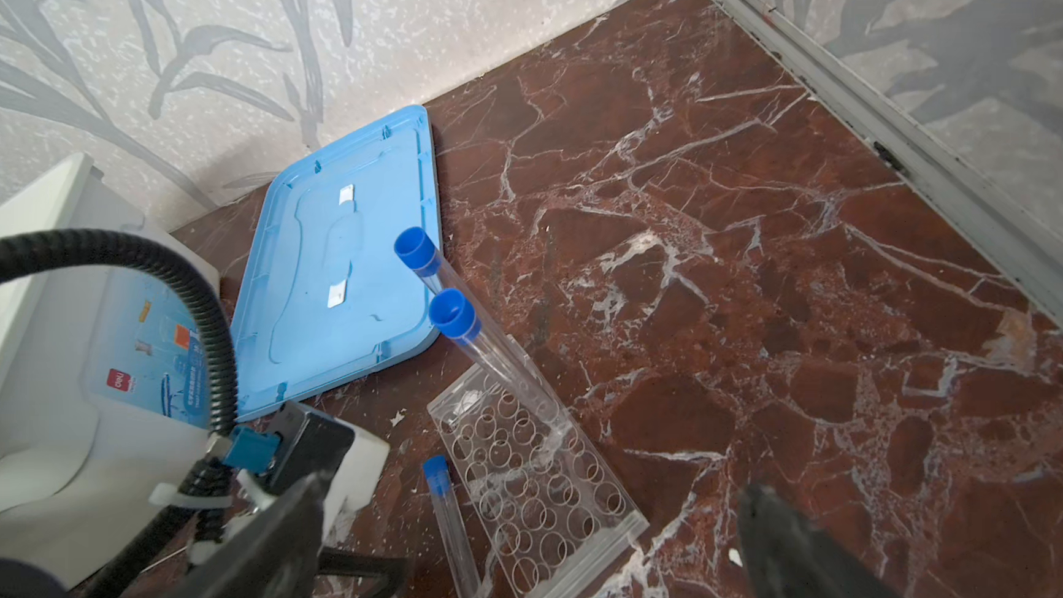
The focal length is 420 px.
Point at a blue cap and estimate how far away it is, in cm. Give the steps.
Pixel: (414, 249)
Edges: (402, 231), (433, 273)
Size in pixels = √((433 − 402)² + (273 − 231)²) = 52 px
Actual size ≈ 2.3 cm
Depth = focal length × actual size / size in pixels = 420 × 2.3 / 52 = 18.6 cm
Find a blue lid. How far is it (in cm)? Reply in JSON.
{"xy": [333, 308], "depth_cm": 41.5}
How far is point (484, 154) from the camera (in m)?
0.46
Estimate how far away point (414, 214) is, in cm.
44.6
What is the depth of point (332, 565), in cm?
23.3
